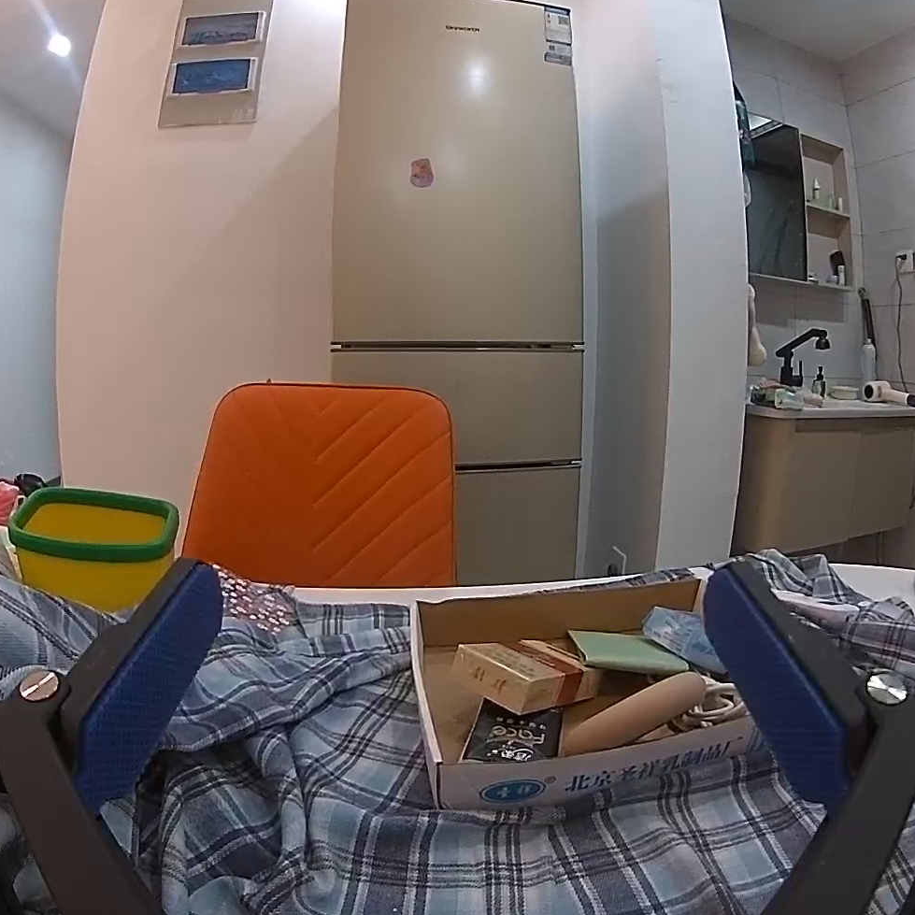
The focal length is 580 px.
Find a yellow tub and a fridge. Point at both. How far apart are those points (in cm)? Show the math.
Yellow tub: at (94, 547), depth ~ 33.7 cm
Fridge: at (458, 137), depth ~ 110.6 cm
Offset in the image plane ~ 69.1 cm
Depth offset = 110.6 - 33.7 = 76.9 cm
Straight-line distance = sqrt(offset in the image plane**2 + depth offset**2) = sqrt(69.1**2 + 76.9**2) = 103.4 cm
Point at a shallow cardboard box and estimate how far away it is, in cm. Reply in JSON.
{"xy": [541, 614], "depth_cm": 41.1}
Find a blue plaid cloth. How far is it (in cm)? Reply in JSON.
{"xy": [281, 825], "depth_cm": 18.6}
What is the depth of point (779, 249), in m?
1.745
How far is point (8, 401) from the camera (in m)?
2.525
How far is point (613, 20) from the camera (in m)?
1.443
